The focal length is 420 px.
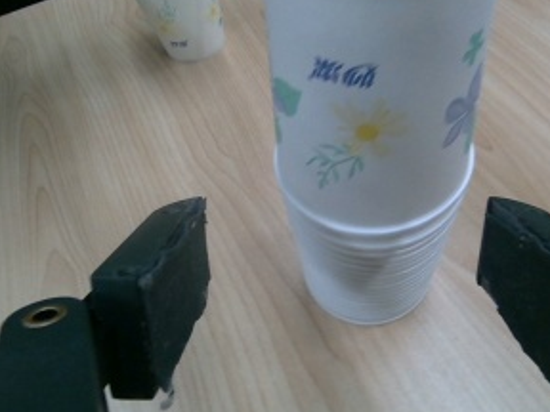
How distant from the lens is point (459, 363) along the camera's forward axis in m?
0.20

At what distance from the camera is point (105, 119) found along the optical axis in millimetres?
342

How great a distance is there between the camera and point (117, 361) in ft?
0.24

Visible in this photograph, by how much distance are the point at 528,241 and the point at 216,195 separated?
22.5 cm

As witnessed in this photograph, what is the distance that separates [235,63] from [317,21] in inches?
10.99

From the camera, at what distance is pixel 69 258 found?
276mm

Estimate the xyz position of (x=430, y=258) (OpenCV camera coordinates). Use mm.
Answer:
(65, 22, 169)

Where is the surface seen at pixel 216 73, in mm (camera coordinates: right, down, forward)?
(-48, -111, 351)

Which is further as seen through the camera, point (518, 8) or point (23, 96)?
point (23, 96)

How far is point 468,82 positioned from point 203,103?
0.26 metres

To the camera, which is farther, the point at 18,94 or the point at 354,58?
the point at 18,94

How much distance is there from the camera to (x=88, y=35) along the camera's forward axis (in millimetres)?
412

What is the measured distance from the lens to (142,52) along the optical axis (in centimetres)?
38.3

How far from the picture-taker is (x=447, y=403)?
193mm

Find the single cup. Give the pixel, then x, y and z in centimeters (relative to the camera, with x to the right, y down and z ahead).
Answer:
[174, 12], at (-7.5, -14.7, 32.0)

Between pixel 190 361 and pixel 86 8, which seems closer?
pixel 190 361

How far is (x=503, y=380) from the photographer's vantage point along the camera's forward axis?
0.19 meters

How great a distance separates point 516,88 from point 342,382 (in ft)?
0.79
